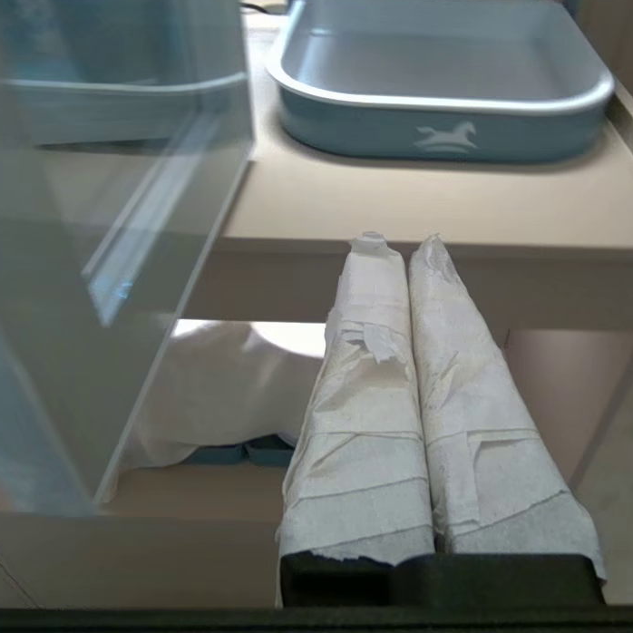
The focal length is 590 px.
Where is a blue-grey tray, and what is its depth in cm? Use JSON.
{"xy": [443, 70], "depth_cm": 72.9}
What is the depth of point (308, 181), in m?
0.53
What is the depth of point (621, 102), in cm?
59.2
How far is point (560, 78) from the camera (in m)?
0.68
